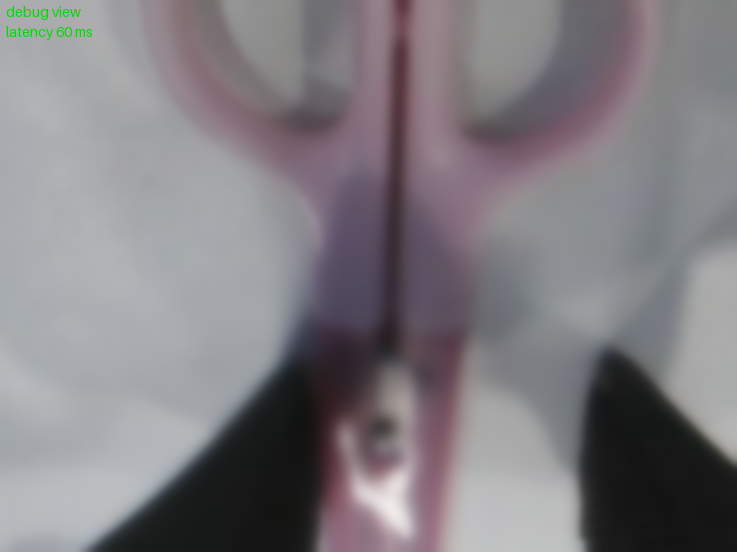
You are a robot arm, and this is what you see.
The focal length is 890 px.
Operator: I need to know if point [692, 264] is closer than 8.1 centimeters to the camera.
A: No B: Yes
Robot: A
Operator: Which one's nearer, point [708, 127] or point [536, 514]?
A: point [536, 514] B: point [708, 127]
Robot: B
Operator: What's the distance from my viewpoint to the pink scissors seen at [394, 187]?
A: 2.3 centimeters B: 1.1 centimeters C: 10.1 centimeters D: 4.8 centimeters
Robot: C
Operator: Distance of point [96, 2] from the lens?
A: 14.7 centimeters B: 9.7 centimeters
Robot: B
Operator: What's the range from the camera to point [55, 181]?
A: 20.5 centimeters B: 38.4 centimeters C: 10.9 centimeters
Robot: C
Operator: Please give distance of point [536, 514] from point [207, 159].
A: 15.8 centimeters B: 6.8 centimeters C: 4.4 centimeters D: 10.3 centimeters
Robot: B
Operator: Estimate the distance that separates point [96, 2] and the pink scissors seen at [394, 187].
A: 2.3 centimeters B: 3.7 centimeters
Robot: B
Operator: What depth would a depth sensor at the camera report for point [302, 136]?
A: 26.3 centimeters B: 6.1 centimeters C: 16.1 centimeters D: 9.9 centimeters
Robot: D
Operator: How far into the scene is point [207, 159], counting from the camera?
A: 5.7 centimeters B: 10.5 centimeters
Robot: B
